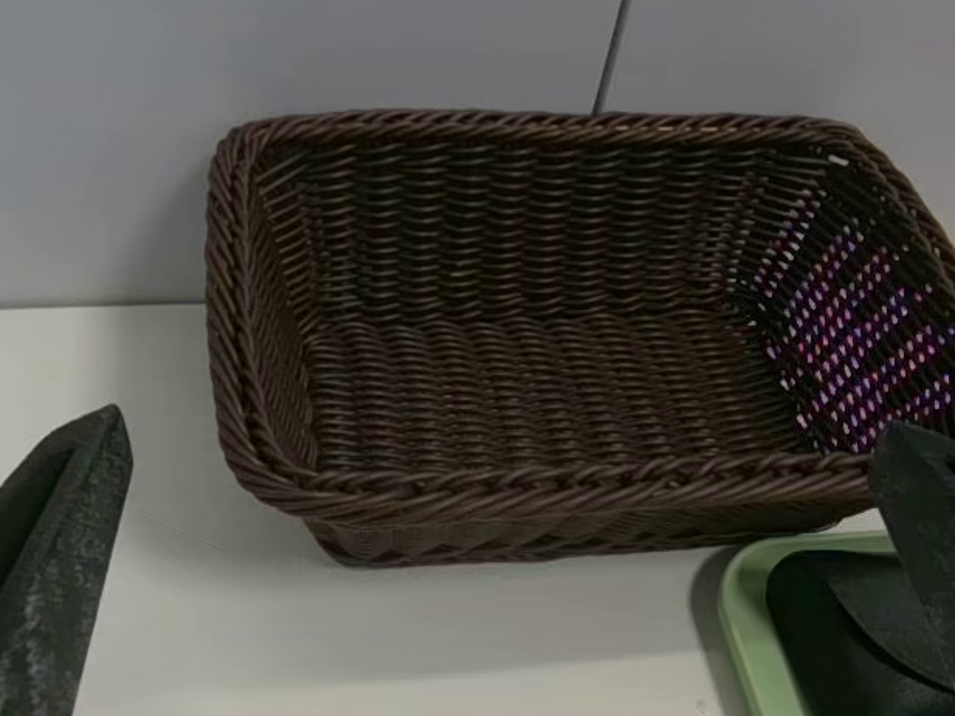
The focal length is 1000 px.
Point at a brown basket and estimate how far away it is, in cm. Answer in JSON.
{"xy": [583, 326], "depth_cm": 49.7}
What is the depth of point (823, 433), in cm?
45.7
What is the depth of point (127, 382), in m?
0.466
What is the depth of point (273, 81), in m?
0.410
